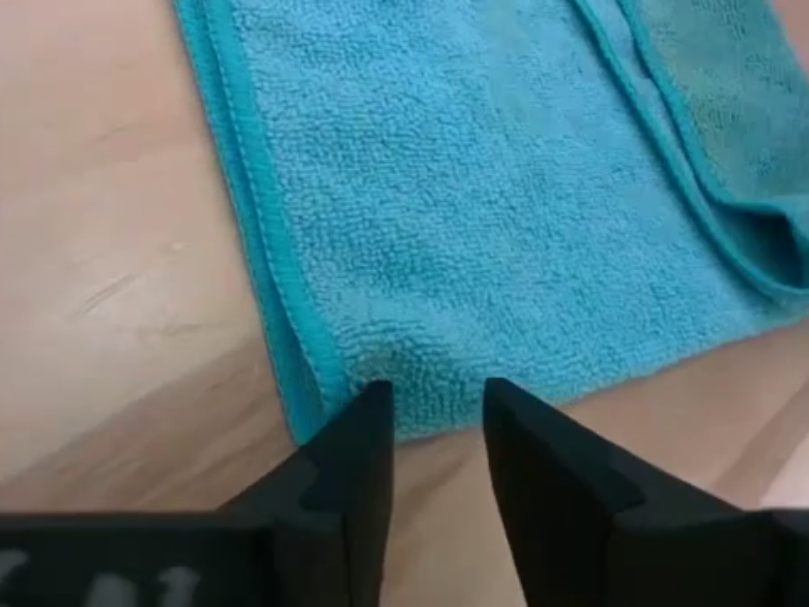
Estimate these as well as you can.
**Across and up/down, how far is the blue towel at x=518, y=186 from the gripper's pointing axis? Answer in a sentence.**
Aligning the claw with the blue towel at x=518, y=186 in the gripper's own frame takes 2.5 centimetres to the right and 3.6 centimetres up.

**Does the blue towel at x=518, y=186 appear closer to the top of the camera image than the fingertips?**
Yes.

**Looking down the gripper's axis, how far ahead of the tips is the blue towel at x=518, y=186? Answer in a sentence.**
In the gripper's forward direction, the gap from the tips to the blue towel at x=518, y=186 measures 5.3 centimetres.

